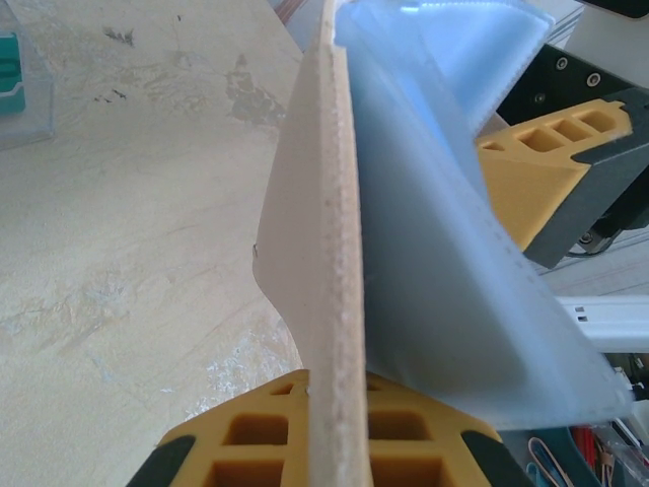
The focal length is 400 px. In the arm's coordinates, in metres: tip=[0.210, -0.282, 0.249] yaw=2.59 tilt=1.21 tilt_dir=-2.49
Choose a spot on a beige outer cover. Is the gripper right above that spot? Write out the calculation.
Beige outer cover: at (322, 298)
Spot straight below the gripper: (54, 458)
Offset right in the picture ~ -0.029 m (as if seen from straight overhead; perspective puts the point's pixel right of the landing spot)
Offset up in the picture ~ 0.002 m
Picture right, in the arm's axes = (cos(yaw), sin(yaw)) = (cos(2.59), sin(2.59)) = (-0.852, 0.524)
Picture up, in the arm's axes = (-sin(yaw), cos(yaw)) = (-0.524, -0.852)
Move = offset right * picture right + offset up * picture up = -0.029 * (-0.852, 0.524) + 0.002 * (-0.524, -0.852) = (0.024, -0.017) m
Goal = tip + move = (0.210, -0.282) + (0.024, -0.017) = (0.234, -0.299) m
Length of the move = sqrt(0.024**2 + (-0.017)**2) = 0.029 m
Lined up (within 0.02 m)? 0.029 >= 0.02, so no
